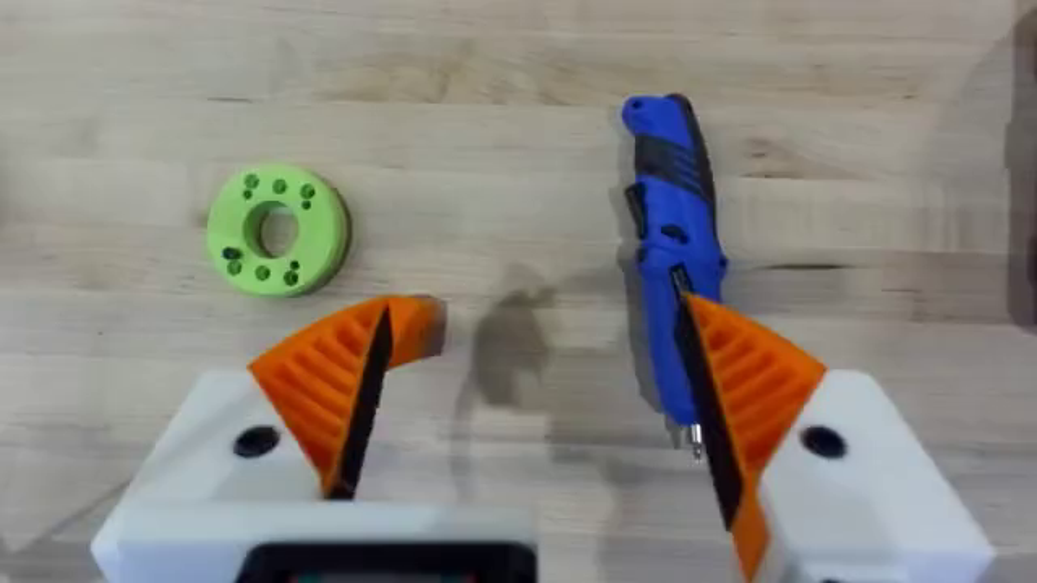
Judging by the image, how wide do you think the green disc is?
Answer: 3.6 inches
